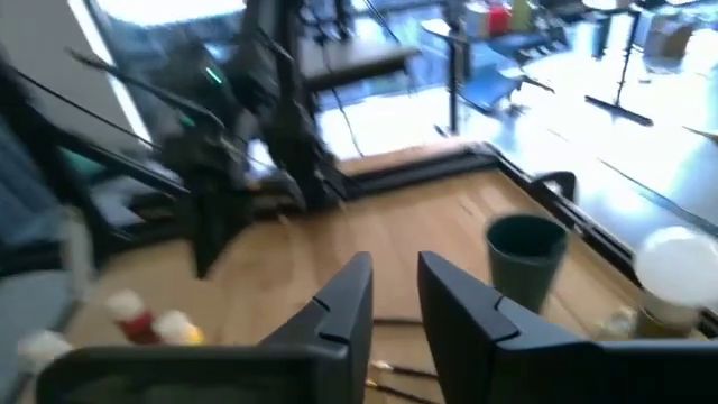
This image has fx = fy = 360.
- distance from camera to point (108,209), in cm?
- 62.2 cm
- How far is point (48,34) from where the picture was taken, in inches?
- 105.7 in
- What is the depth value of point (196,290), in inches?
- 20.8 in
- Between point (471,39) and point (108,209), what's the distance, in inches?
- 80.6 in
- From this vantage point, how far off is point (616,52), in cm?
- 355.6 cm
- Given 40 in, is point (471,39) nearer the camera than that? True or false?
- False
